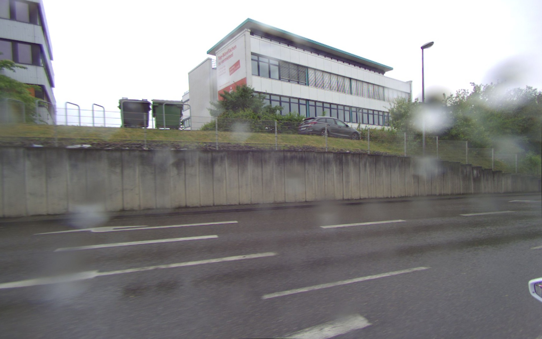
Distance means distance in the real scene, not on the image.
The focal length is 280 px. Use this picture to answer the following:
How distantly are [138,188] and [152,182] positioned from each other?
453 mm

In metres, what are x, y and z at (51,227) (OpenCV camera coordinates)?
(-6.64, 1.61, 8.33)

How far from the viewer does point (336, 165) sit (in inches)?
504

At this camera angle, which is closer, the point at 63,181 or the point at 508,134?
the point at 63,181

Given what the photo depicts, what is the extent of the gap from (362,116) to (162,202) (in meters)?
34.2

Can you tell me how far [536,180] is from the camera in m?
19.5

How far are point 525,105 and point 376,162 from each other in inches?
747

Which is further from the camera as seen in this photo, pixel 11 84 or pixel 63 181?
pixel 11 84

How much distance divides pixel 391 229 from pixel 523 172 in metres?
12.8

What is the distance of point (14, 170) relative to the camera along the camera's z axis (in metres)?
8.04

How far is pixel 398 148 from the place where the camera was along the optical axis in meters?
16.7

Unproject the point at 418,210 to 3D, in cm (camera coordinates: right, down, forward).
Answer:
(782, 201, 1498)

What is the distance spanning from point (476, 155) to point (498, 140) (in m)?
3.63

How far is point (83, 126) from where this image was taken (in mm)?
10615

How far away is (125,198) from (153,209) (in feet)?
3.10

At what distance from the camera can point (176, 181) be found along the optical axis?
991cm

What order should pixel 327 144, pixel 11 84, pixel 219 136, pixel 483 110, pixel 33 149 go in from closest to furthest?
pixel 33 149, pixel 219 136, pixel 327 144, pixel 11 84, pixel 483 110

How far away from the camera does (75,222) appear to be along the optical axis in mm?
8513

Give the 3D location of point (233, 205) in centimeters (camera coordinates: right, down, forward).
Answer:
(-151, 126, 1069)

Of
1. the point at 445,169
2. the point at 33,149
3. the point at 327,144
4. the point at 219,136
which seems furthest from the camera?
the point at 445,169

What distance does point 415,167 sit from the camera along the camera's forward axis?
14863 mm

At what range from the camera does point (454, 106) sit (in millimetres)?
21258

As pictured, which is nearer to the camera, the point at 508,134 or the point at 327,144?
the point at 327,144
